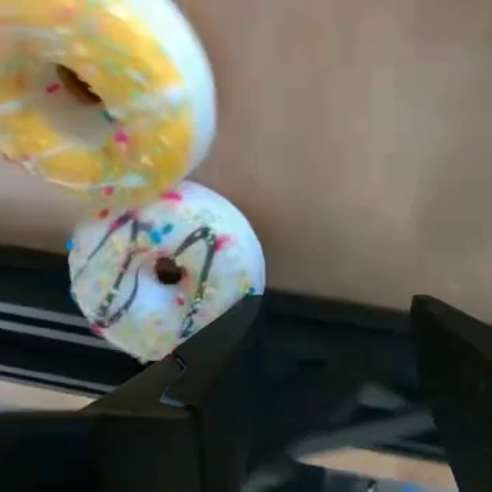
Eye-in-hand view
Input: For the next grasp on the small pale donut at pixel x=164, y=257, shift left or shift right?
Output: left
